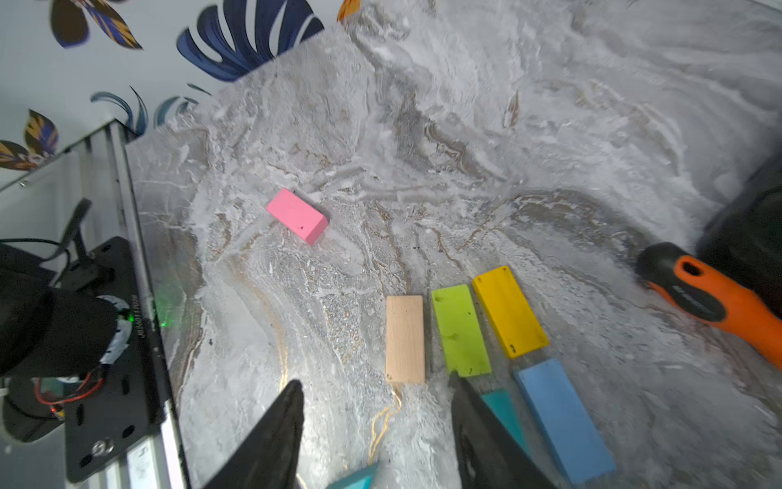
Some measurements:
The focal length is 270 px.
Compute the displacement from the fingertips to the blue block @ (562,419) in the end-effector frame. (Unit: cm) 11.8 to the right, 8.8 down, 4.7 forward
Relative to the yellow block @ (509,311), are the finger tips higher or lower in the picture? Lower.
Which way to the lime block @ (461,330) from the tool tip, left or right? right
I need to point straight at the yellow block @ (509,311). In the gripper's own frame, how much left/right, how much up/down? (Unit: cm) 9.7 to the right, 4.9 down
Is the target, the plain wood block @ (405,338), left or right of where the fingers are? right
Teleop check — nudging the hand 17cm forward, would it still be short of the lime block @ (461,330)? Nope.
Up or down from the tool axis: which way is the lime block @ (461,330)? down
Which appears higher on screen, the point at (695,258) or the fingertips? The point at (695,258).
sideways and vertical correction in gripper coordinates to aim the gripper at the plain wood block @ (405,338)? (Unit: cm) 1.8 to the right, 6.8 down
